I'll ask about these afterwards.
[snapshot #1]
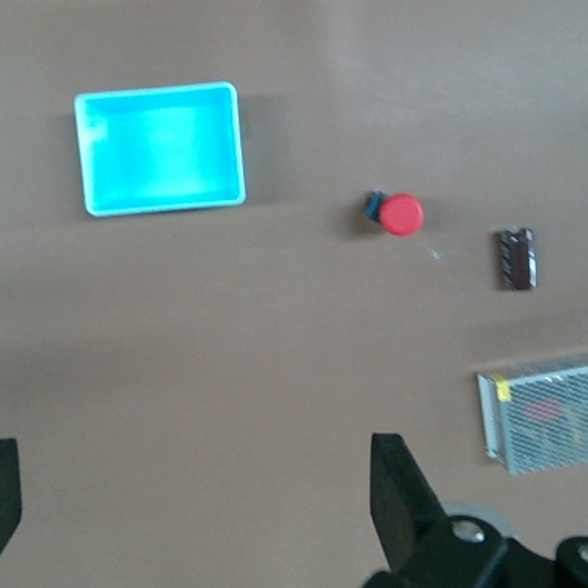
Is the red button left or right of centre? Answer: Right.
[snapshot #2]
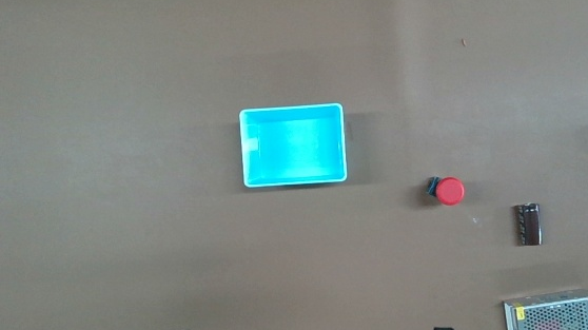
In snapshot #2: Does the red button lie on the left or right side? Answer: Right.
